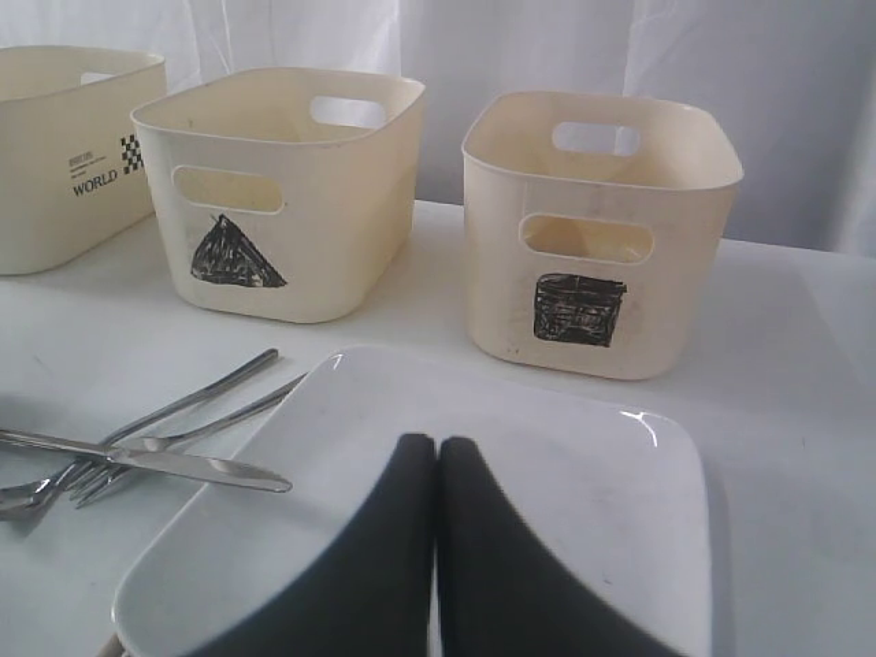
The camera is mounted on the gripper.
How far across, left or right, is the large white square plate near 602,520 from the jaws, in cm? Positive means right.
8.7
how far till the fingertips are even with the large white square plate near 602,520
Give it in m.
0.180
